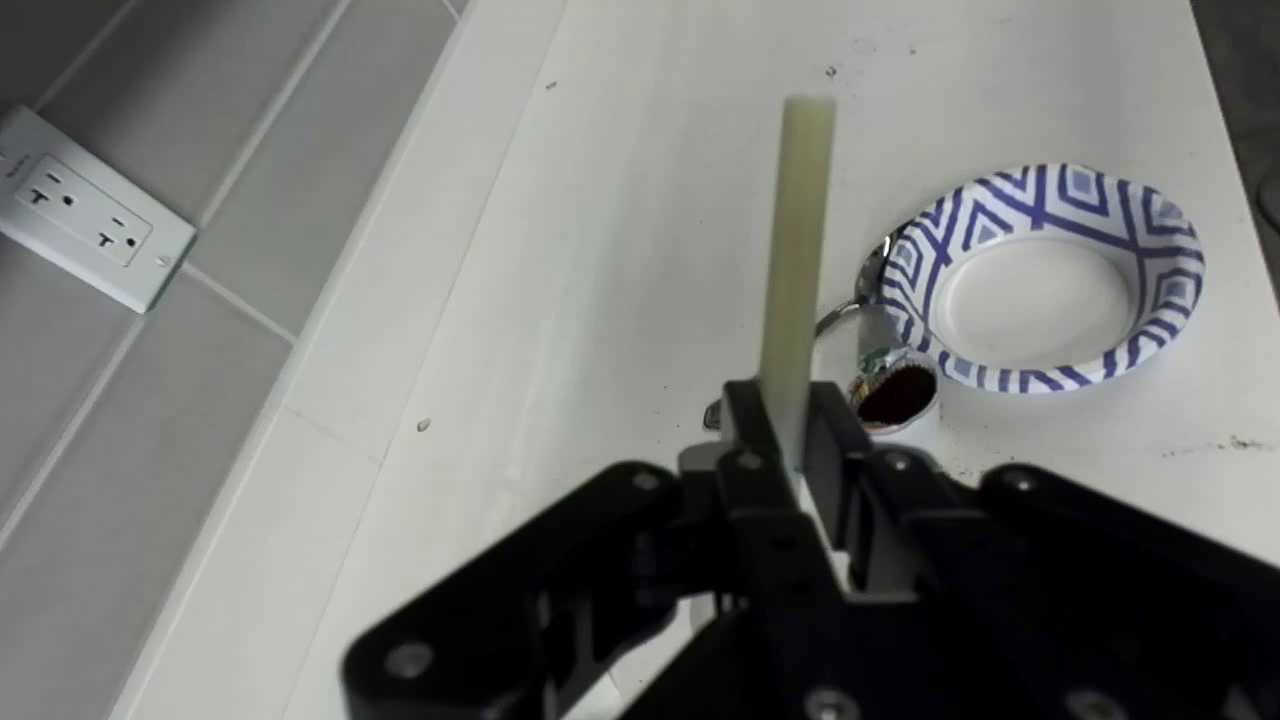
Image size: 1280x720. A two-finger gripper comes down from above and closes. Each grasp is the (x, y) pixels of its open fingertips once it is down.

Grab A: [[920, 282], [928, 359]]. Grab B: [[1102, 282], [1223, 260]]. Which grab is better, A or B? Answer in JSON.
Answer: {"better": "B", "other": "too_narrow"}

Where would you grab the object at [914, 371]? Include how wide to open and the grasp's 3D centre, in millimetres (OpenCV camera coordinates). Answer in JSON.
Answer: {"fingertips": [[875, 327], [975, 312]], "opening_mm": 56, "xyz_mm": [166, -26, 435]}

